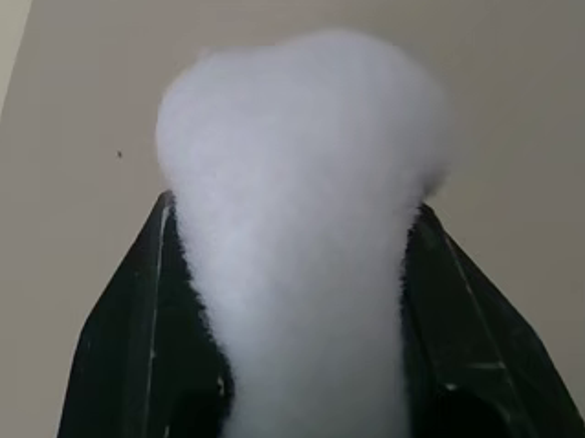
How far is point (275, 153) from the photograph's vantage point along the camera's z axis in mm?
65

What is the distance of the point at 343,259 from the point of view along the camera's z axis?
6.4 cm

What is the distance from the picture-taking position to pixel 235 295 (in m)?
0.06

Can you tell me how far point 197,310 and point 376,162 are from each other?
0.84 inches

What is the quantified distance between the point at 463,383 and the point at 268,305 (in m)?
0.02

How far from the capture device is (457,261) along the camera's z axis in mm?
70

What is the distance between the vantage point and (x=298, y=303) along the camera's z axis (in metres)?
0.06

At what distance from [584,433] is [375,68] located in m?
0.04

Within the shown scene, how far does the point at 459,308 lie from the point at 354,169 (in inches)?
0.60

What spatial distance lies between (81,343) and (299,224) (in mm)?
21

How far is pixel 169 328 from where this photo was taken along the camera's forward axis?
0.06 metres

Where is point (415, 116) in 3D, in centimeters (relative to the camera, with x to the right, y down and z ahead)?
(1.2, -1.0, 7.3)

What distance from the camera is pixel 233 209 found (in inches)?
2.52

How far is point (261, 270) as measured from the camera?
0.06 metres

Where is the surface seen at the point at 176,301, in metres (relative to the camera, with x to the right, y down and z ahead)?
(-0.010, 0.007, 0.063)

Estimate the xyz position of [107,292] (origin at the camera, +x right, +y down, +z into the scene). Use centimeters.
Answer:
(-1.7, 0.7, 6.5)

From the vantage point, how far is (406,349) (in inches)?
2.55
